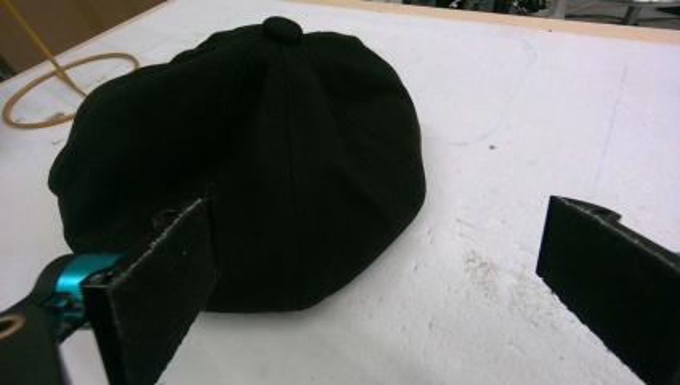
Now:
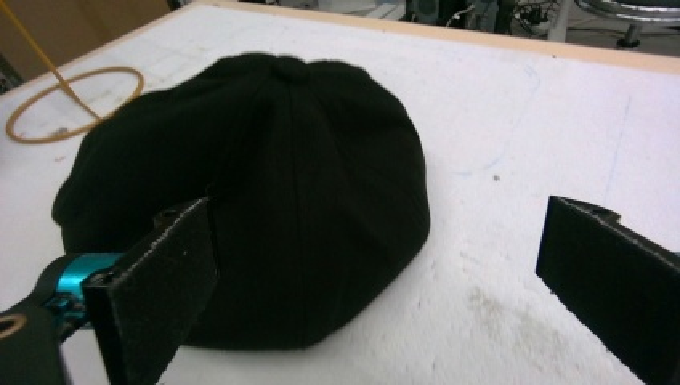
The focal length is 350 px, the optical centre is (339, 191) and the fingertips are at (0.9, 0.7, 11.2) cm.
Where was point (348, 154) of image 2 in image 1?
[343, 117]
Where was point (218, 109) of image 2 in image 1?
[211, 69]
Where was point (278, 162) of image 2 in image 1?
[271, 121]
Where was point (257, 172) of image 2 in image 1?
[251, 131]
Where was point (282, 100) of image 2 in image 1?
[274, 58]
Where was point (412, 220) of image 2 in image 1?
[408, 183]
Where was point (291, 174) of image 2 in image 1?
[284, 132]
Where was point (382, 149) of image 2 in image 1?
[377, 113]
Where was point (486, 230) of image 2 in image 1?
[482, 196]
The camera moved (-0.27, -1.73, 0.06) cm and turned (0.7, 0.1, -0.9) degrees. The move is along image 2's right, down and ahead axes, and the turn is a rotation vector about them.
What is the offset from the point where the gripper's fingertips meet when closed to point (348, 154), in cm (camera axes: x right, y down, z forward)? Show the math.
Match in image 1: (343, 117)
Lens distortion: small
With the camera's turn undone = (343, 117) rotated by (-0.7, -0.1, 0.9) degrees = (344, 122)
Disparity in y = 122 - 154 = -32 px
Pixels from centre = 122 - 191 = -69 px
Depth = (focal length * move down - pixels from centre * move ahead) / disparity = (350 * (-1.73) - (-69) * 0.06) / (-32) = (-605.5 - (-4.14)) / (-32) = -601.36 / (-32) = 18.8 cm
Right of the camera = (x - centre x) * depth / focal length = (348 - 339) * 18.8 / 350 = 0.5 cm
Down from the camera = (y - centre y) * depth / focal length = (154 - 191) * 18.8 / 350 = -2.0 cm
From the fingertips = (right, down, depth) - fingertips = (0.5, -2.0, 18.8) - (0.9, 0.7, 11.2) = (-0.4, -2.7, 7.6) cm
Would the fingertips close on that exact spot? no
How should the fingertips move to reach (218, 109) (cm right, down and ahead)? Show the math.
Match in image 1: (211, 69)
Lens distortion: small
With the camera's turn undone = (211, 69) rotated by (-0.7, -0.1, 0.9) degrees = (213, 72)
Disparity in y = 72 - 109 = -37 px
Pixels from centre = 72 - 191 = -119 px
Depth = (focal length * move down - pixels from centre * move ahead) / disparity = (350 * (-1.73) - (-119) * 0.06) / (-37) = (-605.5 - (-7.14)) / (-37) = -598.36 / (-37) = 16.2 cm
Right of the camera = (x - centre x) * depth / focal length = (218 - 339) * 16.2 / 350 = -5.6 cm
Down from the camera = (y - centre y) * depth / focal length = (109 - 191) * 16.2 / 350 = -3.8 cm
From the fingertips = (right, down, depth) - fingertips = (-5.6, -3.8, 16.2) - (0.9, 0.7, 11.2) = (-6.5, -4.5, 5.0) cm
Would the fingertips close on that exact spot? no
